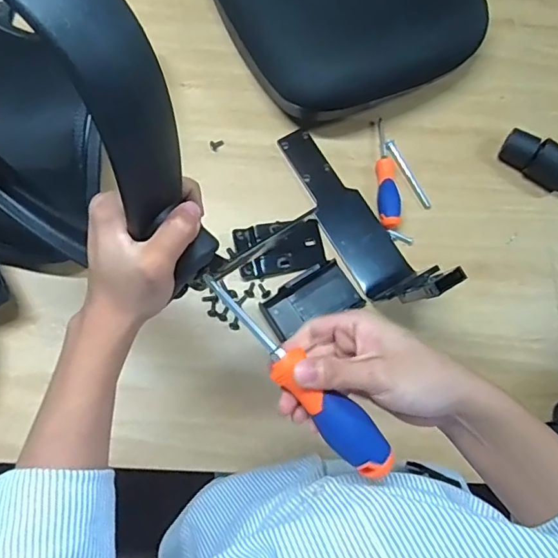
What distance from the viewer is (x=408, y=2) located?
801mm

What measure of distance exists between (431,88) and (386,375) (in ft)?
2.08

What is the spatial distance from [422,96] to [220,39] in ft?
1.15

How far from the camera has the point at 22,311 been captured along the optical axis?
2.223 feet

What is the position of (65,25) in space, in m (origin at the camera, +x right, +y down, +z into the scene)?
(-0.097, -0.116, 0.224)

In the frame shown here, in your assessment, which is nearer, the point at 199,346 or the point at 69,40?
the point at 69,40

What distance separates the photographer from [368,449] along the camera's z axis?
13.94 inches

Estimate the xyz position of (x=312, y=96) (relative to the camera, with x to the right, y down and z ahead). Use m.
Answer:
(0.049, -0.267, 0.727)

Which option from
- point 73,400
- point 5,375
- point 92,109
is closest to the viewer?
point 92,109

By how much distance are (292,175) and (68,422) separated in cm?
52.4

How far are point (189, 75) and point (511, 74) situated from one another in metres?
0.53

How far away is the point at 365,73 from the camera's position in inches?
30.61

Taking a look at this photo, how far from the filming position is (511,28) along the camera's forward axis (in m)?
0.85

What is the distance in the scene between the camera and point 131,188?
11.44 inches

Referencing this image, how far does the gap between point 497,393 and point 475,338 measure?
386mm

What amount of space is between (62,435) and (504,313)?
0.61 metres

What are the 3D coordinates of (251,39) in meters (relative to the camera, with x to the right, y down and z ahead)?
(-0.041, -0.360, 0.740)

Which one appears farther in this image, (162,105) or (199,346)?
(199,346)

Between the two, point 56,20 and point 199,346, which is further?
point 199,346

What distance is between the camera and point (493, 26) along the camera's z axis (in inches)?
32.73

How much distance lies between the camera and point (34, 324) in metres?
0.68

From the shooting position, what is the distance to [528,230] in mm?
758

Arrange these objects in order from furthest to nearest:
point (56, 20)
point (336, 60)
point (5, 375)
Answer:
point (336, 60), point (5, 375), point (56, 20)
